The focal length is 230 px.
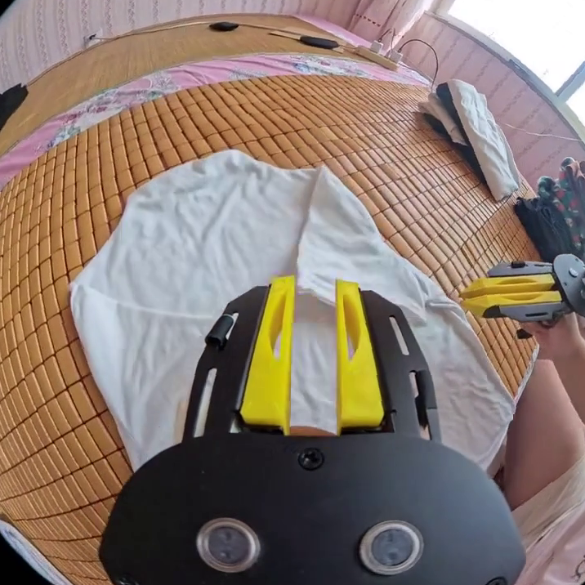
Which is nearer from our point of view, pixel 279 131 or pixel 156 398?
pixel 156 398

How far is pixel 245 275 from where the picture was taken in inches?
9.48

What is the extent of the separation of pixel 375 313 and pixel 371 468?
6.3cm

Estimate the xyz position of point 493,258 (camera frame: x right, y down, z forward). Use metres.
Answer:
(0.390, -0.061, 0.334)

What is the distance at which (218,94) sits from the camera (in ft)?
1.11

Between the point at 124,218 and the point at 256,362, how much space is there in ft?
0.85

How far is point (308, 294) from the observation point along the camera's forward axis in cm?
24.8

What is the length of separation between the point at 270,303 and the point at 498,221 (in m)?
0.59

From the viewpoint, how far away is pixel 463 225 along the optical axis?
339mm

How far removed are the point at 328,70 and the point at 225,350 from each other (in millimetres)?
766

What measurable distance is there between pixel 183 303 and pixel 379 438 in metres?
0.22

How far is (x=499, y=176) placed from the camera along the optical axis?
373 mm

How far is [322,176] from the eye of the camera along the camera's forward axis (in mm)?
303

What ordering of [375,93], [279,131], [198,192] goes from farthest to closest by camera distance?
[375,93] → [279,131] → [198,192]

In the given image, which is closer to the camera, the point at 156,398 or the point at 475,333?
the point at 156,398

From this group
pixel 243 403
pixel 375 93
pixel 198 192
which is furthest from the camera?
pixel 375 93

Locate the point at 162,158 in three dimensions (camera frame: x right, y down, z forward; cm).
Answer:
(-19.5, -18.8, 27.1)

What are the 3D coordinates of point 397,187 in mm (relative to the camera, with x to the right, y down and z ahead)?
(173, -176, 332)

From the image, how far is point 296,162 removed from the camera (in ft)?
1.01

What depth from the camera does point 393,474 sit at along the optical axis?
42mm

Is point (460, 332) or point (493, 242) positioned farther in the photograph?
point (493, 242)

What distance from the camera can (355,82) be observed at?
0.46 meters

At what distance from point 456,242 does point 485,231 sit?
0.12 m
